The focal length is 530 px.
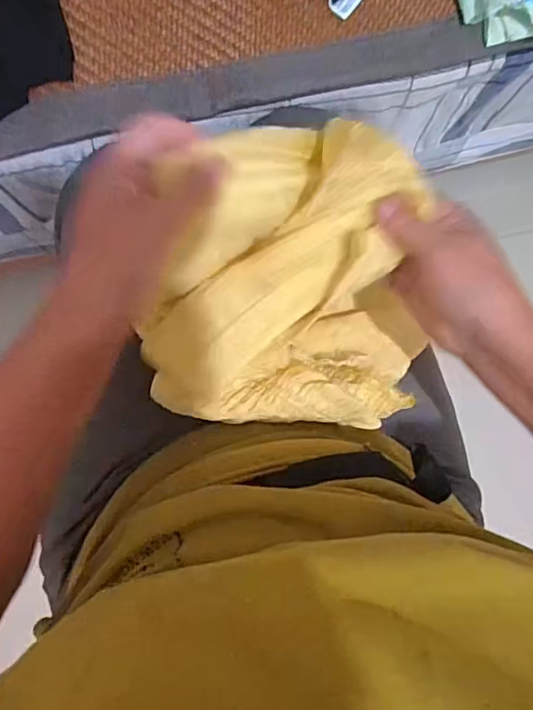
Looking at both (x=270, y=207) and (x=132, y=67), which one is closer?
(x=270, y=207)

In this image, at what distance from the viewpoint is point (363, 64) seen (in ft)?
1.70

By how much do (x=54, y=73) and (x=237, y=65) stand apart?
168 mm

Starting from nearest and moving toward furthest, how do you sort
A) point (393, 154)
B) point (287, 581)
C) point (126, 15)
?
point (287, 581), point (393, 154), point (126, 15)

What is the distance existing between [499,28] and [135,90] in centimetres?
35.3

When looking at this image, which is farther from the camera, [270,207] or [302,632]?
[270,207]

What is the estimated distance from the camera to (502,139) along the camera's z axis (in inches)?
29.12

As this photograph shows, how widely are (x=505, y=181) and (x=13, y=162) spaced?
1.18 m

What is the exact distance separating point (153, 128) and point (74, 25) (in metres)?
0.28

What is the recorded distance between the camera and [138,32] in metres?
0.48

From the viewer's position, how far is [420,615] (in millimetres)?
186

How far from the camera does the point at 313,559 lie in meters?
0.21

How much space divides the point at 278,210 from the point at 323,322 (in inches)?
4.32

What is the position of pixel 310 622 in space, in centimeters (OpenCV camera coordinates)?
(1.6, 9.7, 19.1)

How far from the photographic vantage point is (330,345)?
0.42 meters

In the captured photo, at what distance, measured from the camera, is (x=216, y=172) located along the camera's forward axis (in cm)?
29.5

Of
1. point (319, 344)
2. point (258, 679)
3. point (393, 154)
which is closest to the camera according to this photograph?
point (258, 679)

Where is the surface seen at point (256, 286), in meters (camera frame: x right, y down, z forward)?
(-0.006, -0.044, 0.343)

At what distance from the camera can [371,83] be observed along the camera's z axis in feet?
1.74

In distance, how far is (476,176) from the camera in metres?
1.33

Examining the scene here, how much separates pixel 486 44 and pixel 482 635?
1.771ft

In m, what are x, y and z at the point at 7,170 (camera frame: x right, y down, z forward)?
(-0.251, -0.178, 0.509)

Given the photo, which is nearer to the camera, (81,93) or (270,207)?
(270,207)
